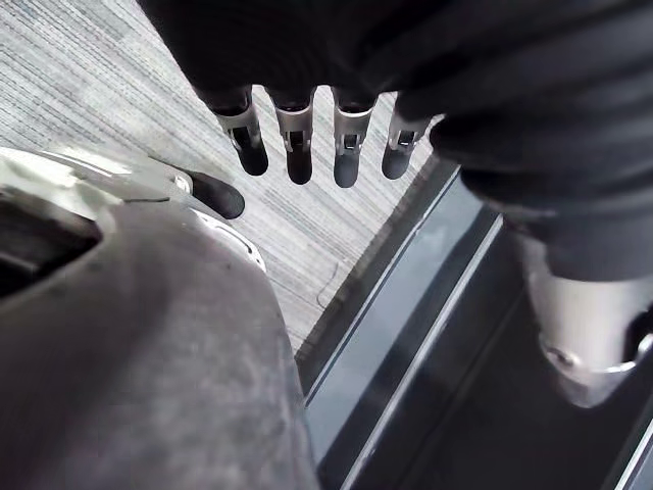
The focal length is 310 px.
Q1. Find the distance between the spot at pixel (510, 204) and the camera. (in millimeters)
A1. Roughly 72 mm.

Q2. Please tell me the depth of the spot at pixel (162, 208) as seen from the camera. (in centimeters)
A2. Roughly 20.9 cm.

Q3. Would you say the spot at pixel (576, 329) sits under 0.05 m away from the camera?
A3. Nope.

